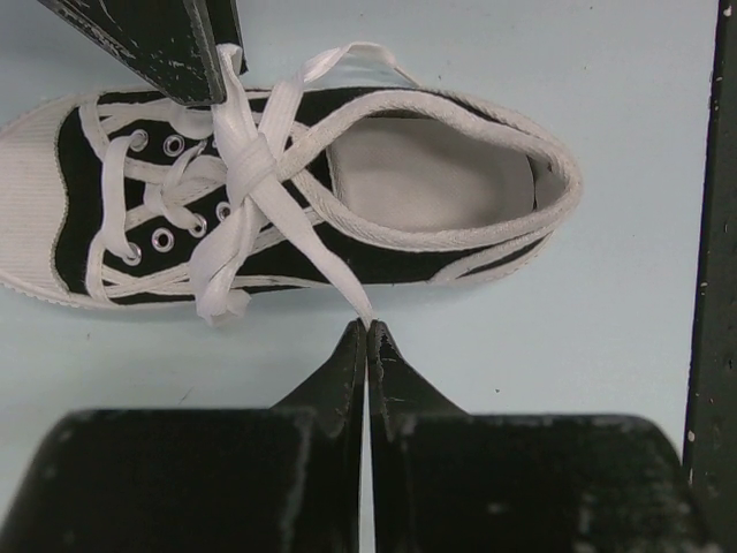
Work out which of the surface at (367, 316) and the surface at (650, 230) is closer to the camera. The surface at (367, 316)
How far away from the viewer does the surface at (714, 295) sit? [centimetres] Approx. 22.5 centimeters
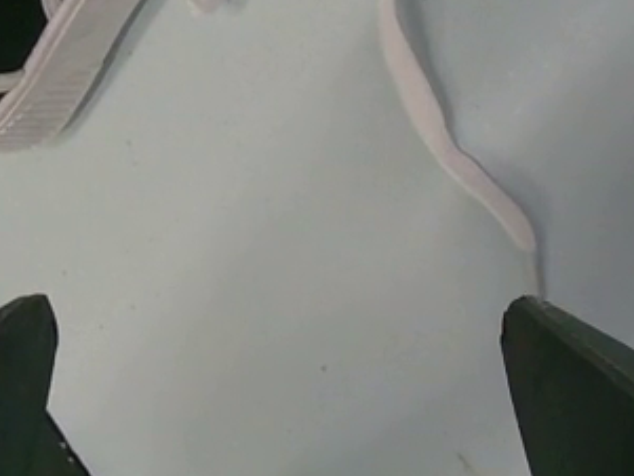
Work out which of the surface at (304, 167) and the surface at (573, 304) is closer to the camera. The surface at (573, 304)
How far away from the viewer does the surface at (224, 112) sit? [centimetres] Approx. 27.9 centimeters
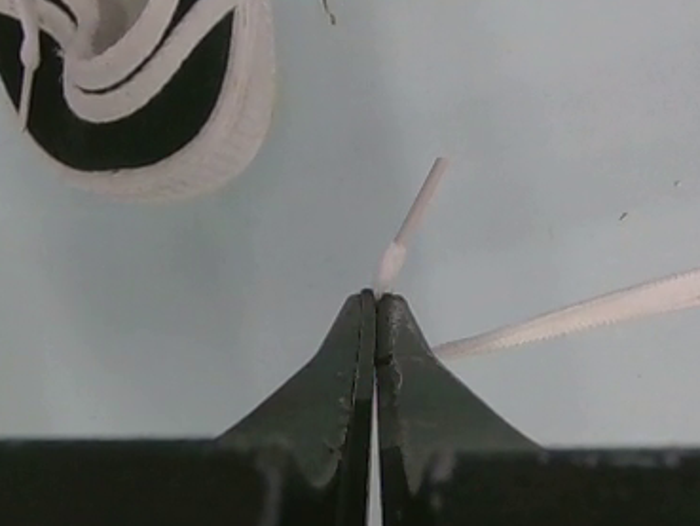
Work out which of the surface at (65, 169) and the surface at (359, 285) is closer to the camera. The surface at (65, 169)
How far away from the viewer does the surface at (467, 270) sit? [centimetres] Approx. 24.6 centimeters
